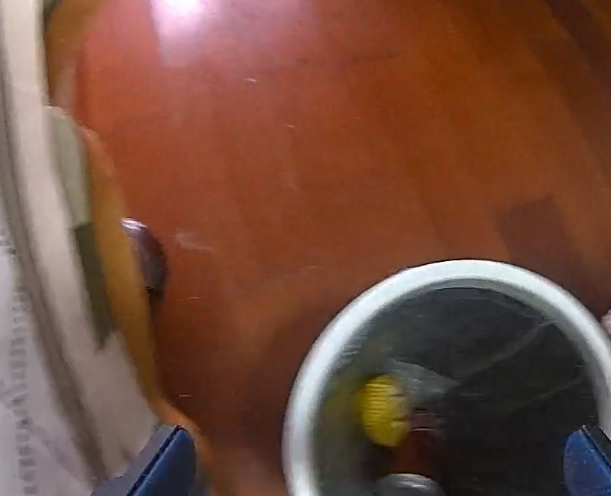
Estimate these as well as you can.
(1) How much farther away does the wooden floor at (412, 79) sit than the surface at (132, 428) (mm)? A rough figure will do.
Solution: Roughly 409 mm.
